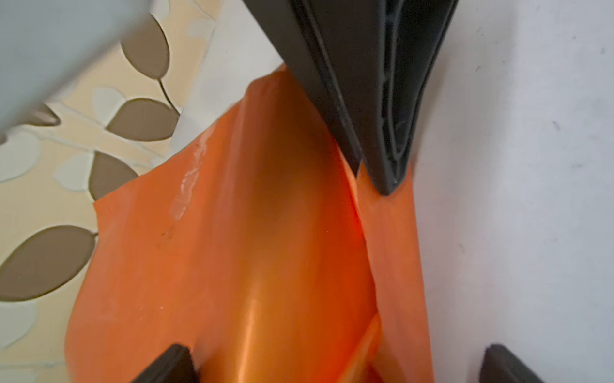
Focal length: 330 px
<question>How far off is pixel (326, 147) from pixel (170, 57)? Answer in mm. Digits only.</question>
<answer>530</answer>
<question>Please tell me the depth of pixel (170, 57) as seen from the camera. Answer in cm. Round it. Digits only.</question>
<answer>56</answer>
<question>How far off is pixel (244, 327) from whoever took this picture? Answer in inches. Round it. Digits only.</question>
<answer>4</answer>
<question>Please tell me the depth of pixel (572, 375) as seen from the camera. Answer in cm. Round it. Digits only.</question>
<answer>9</answer>
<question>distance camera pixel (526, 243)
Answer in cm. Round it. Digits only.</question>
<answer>11</answer>
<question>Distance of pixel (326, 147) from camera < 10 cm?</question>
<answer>No</answer>
